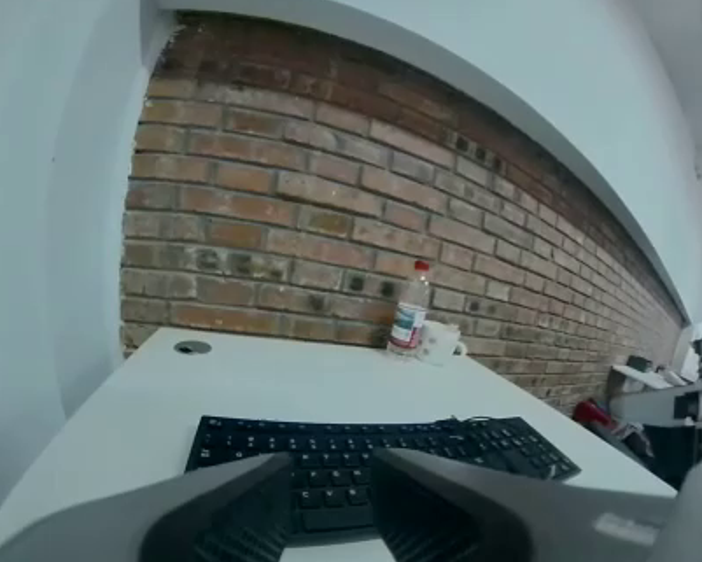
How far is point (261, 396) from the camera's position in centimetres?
31.9

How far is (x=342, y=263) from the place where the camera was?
582 mm

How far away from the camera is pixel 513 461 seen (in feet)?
0.78

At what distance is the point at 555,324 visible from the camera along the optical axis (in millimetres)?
902

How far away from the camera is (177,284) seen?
46.8cm

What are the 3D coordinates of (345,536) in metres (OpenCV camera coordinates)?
(0.001, 0.176, 0.133)

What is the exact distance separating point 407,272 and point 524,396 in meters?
0.39

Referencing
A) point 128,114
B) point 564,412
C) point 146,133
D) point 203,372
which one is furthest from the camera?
point 564,412

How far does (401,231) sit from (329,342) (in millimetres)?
305

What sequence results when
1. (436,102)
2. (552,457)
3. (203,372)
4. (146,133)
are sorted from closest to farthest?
1. (552,457)
2. (203,372)
3. (146,133)
4. (436,102)

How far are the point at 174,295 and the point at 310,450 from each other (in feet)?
1.43

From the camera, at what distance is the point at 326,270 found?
1.873ft

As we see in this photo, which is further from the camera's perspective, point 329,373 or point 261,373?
point 329,373

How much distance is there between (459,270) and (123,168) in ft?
2.61

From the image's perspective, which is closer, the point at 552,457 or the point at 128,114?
the point at 552,457

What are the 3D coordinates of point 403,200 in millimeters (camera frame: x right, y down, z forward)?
(122, -187, 615)

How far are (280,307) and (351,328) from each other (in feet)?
0.56

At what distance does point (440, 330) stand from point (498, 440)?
32.8 cm

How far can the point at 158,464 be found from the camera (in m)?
0.16

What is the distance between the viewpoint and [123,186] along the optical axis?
0.41 metres

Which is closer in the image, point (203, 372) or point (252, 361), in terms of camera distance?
point (203, 372)

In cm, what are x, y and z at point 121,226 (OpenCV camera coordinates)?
(-44.4, -12.6, 41.7)

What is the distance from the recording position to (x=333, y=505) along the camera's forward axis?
0.15 m
